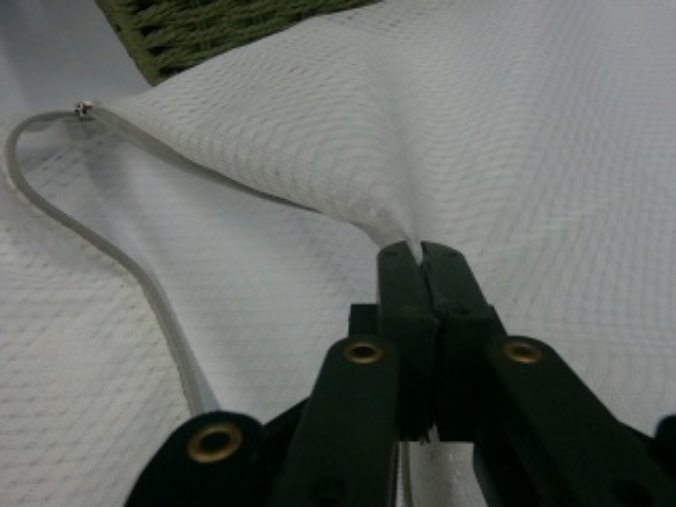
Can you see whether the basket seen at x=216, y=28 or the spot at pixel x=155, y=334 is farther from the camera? The basket seen at x=216, y=28
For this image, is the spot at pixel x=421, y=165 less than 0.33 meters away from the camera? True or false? True
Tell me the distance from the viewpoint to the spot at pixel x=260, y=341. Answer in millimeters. Approx. 183 millimeters
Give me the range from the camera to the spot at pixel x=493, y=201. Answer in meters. Approx. 0.212 meters
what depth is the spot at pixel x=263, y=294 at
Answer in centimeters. Approx. 19.2 centimeters
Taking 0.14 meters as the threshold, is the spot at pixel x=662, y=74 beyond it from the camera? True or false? True
